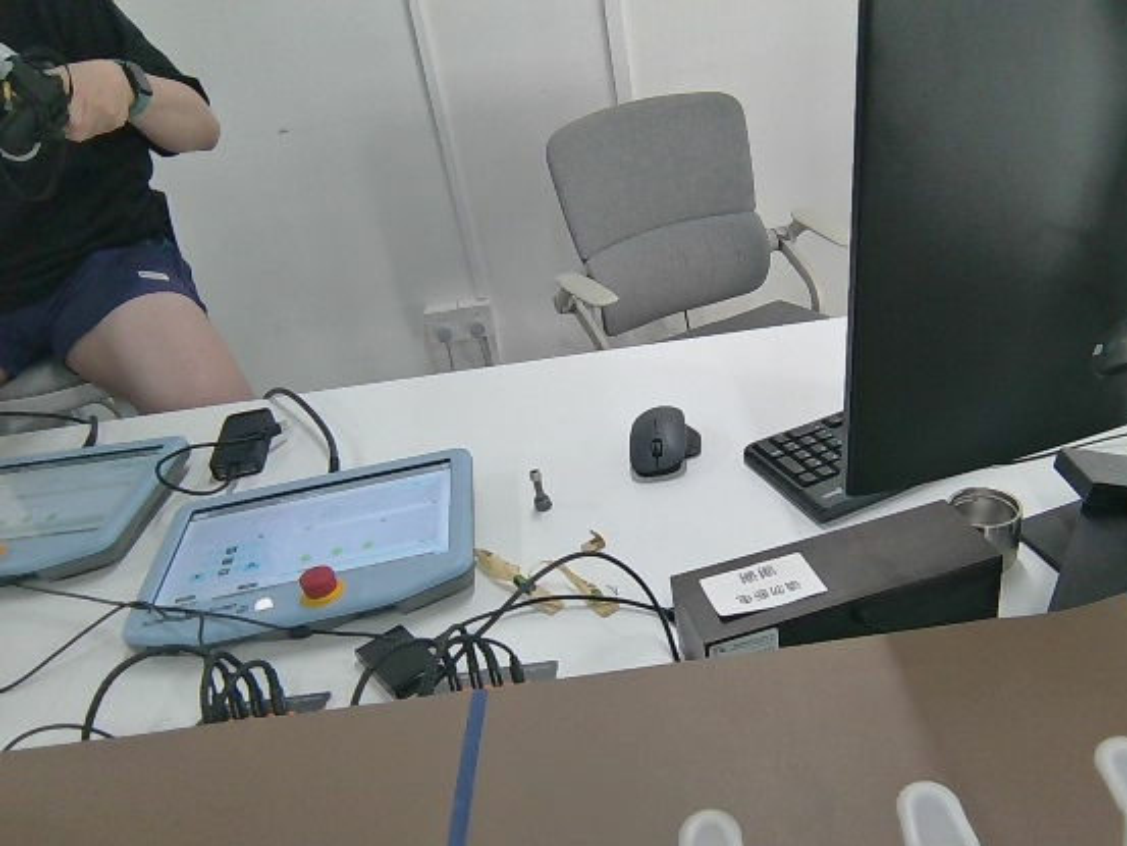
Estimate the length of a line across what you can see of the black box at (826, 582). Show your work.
Physical size ≈ 23.2 cm
Endpoints: (676, 607), (998, 554)
Size in the image = √((998 − 676)² + (607 − 554)²) = 326 px
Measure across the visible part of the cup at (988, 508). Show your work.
Physical size ≈ 5.9 cm
Endpoints: (971, 487), (1018, 544)
Size in the image = √((1018 − 971)² + (544 − 487)²) = 74 px
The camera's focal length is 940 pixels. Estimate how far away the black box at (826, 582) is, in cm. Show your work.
Depth = focal length × physical size / size in the image = 940 × 23.2 / 326 = 66.9 cm
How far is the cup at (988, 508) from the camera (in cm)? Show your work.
Depth = focal length × physical size / size in the image = 940 × 5.9 / 74 = 74.9 cm
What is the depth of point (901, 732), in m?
0.504
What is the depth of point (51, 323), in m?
1.406
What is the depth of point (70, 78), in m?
1.140
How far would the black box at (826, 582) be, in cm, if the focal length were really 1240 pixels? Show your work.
Depth = focal length × physical size / size in the image = 1240 × 23.2 / 326 = 88.2 cm
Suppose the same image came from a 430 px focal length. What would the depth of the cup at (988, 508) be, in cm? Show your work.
Depth = focal length × physical size / size in the image = 430 × 5.9 / 74 = 34.3 cm
